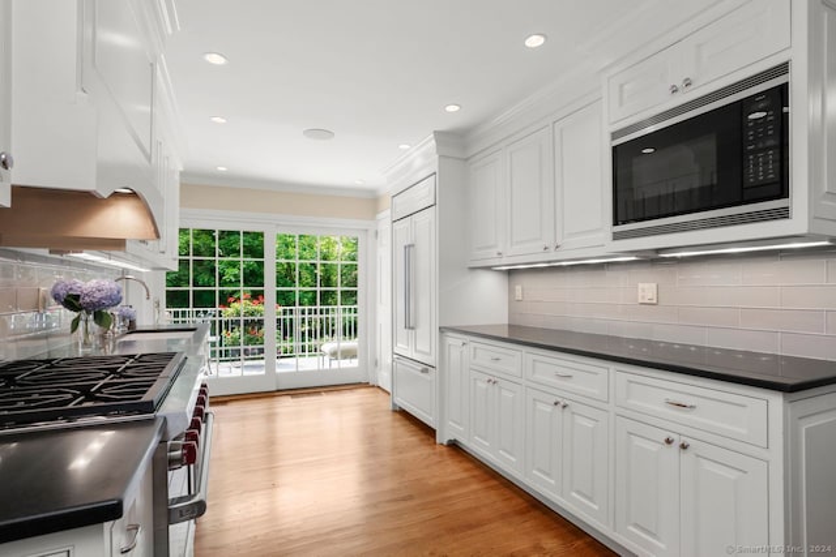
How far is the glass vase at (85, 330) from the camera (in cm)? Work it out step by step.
Edges: (82, 312), (91, 350)
Physical span ≈ 17.8 cm
Apparent span = √((91 − 82)² + (350 − 312)²) = 39 px
Focal length ≈ 430 px
Distance from the camera = focal length × physical span / apparent span = 430 × 17.8 / 39 = 196.3 cm
